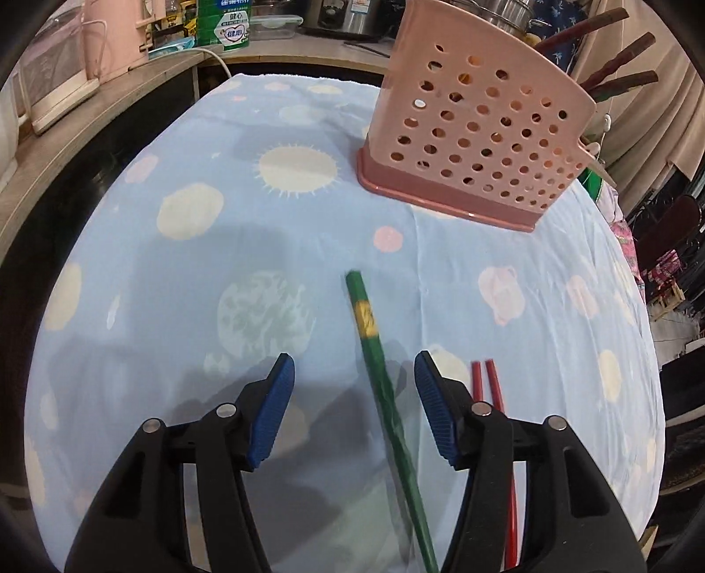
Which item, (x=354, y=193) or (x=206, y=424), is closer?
(x=206, y=424)

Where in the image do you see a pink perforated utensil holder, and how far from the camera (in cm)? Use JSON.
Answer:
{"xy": [472, 132], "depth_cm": 14.2}

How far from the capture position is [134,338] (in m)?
0.106

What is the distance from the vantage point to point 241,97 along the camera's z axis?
0.241 meters

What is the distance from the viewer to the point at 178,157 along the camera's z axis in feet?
0.563

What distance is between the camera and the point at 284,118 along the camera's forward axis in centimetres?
22.3

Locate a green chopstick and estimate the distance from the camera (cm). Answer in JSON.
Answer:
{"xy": [377, 359], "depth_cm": 12.8}

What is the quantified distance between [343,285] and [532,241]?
0.613 ft

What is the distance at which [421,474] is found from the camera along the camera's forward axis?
104 mm

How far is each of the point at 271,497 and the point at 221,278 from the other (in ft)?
0.366

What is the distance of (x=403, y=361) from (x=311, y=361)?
0.151 ft

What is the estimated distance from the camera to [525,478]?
10.5cm

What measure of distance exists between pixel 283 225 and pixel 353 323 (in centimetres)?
7.1

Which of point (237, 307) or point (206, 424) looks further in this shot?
point (237, 307)

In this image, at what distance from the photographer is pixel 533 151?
144 mm

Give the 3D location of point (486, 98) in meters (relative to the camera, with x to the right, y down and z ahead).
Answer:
(0.079, -0.112, 0.119)

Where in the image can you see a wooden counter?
[79, 132]

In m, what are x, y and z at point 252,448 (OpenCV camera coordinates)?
(-0.029, 0.046, 0.063)

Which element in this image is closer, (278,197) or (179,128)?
(278,197)

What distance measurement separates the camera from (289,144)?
199 mm
